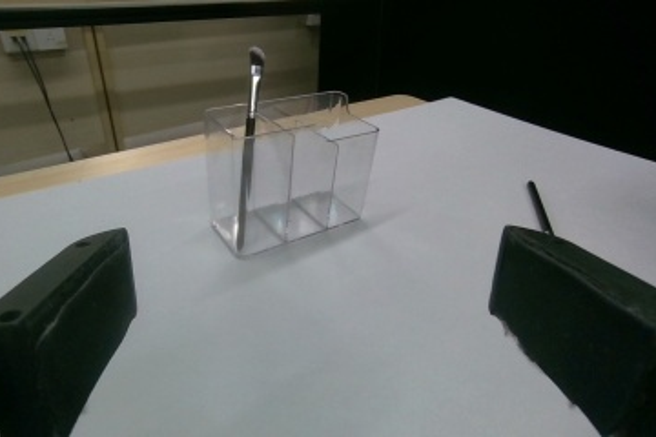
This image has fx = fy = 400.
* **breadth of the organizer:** 134 mm
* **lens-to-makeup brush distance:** 297 mm
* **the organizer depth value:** 281 mm
